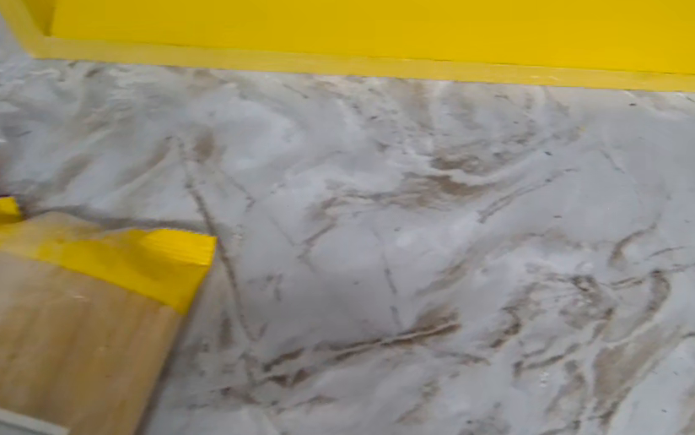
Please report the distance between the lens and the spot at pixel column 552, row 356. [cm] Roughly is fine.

22 cm or so.

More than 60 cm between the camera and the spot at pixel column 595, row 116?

No

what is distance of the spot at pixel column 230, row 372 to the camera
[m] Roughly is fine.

It's 0.22 m away.

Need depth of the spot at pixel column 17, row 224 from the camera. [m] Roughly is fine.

I'd estimate 0.22 m.

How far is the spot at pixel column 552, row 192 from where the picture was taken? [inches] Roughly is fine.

Maybe 10 in.

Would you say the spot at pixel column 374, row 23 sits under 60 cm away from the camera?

Yes

